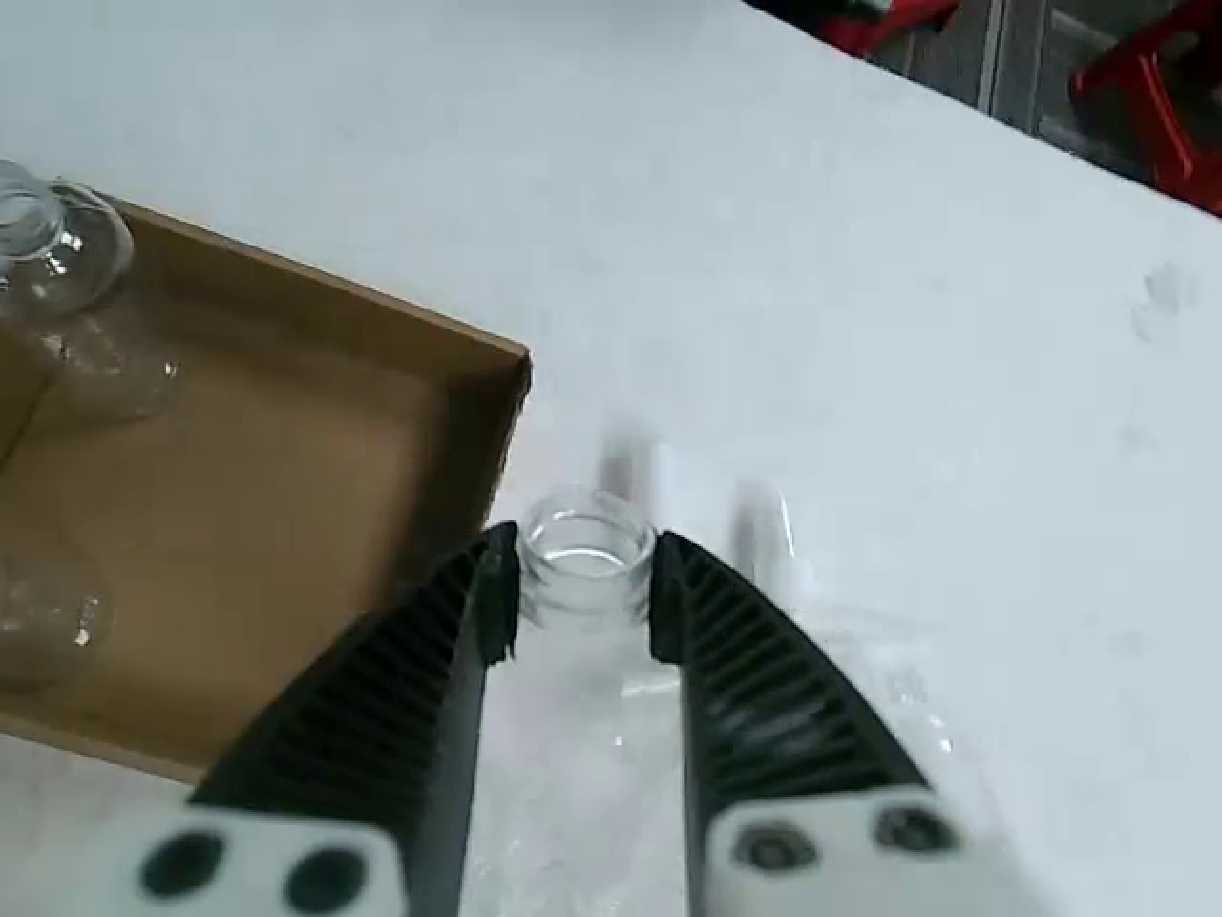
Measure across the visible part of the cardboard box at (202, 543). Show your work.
Physical size: about 15.6 cm
Opposite edges: (125, 762), (300, 267)
Size in the image = sqrt((300 - 125)^2 + (762 - 267)^2) = 525 px
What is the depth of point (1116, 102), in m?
1.468
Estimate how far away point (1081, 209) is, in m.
0.439
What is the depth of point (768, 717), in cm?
9.7
